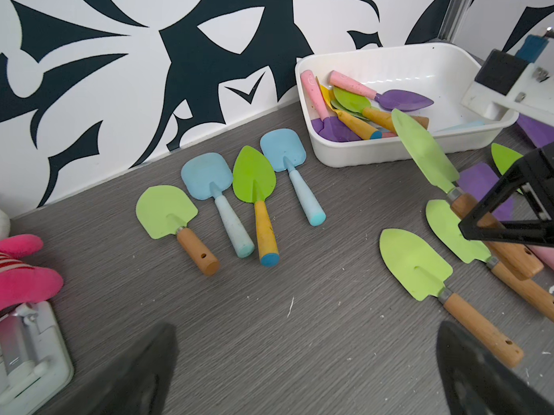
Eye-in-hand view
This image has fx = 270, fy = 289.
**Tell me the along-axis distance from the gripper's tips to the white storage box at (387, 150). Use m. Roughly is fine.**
The white storage box at (387, 150) is 0.34 m ahead.

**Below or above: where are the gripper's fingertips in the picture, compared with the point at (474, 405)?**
In the picture, the gripper's fingertips are above the point at (474, 405).

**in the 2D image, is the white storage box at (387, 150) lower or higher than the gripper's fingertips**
The white storage box at (387, 150) is higher in the 2D image.

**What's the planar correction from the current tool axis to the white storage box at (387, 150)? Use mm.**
The sideways and vertical offset from the gripper's axis to the white storage box at (387, 150) is 136 mm right and 53 mm down.

